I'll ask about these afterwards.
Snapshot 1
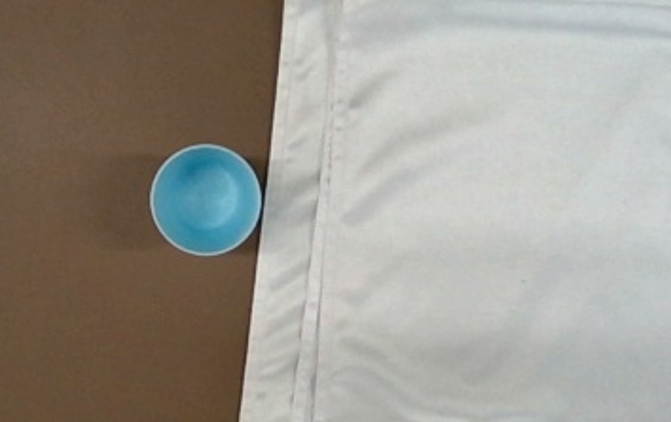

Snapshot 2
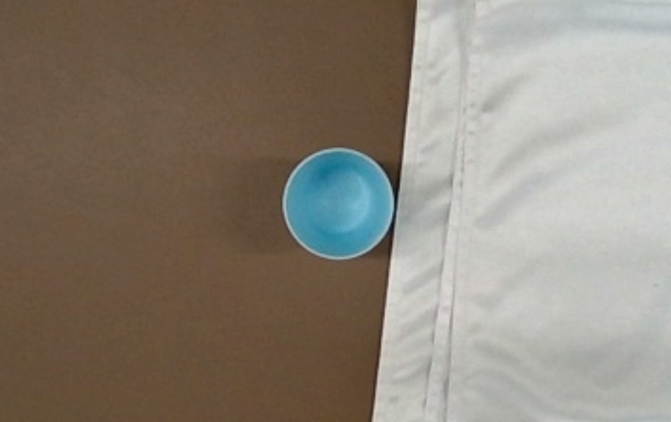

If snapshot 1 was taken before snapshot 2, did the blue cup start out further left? Yes
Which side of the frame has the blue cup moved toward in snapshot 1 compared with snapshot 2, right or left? Left
